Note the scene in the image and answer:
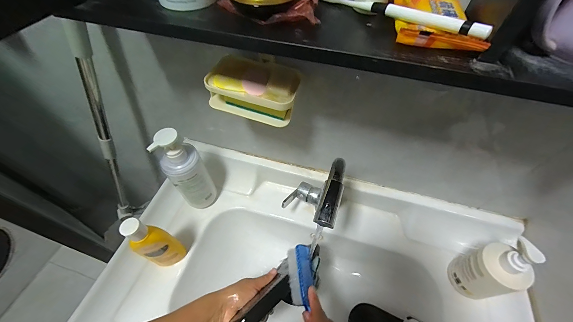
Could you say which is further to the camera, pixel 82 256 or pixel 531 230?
pixel 82 256

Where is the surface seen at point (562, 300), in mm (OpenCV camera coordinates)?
(482, 244, 426)

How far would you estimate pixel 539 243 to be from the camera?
0.488m

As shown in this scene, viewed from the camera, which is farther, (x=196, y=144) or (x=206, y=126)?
(x=196, y=144)

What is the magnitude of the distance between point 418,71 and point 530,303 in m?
0.550

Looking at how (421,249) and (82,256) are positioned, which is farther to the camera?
(82,256)

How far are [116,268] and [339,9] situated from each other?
627mm

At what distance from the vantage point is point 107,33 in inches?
18.13

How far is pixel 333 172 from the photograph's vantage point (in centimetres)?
36.8

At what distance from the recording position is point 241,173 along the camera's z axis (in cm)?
64.1

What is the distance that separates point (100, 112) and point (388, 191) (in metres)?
0.684

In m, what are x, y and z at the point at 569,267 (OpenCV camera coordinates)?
(0.500, 0.189, 0.431)

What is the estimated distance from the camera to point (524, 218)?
525 millimetres

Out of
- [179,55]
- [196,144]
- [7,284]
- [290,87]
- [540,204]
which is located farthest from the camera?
[7,284]

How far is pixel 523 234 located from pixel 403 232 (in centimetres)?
23.6

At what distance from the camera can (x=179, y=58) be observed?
446mm

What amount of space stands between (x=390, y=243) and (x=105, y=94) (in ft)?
2.558

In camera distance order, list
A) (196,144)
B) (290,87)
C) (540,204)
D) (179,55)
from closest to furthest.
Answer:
(290,87) → (179,55) → (540,204) → (196,144)

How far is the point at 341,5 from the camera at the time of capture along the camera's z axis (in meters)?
0.286

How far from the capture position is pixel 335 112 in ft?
1.513

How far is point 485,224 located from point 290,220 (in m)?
0.435

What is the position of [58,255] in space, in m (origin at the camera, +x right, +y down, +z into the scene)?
(-1.241, 0.515, 1.328)

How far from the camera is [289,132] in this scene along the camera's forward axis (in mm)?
534
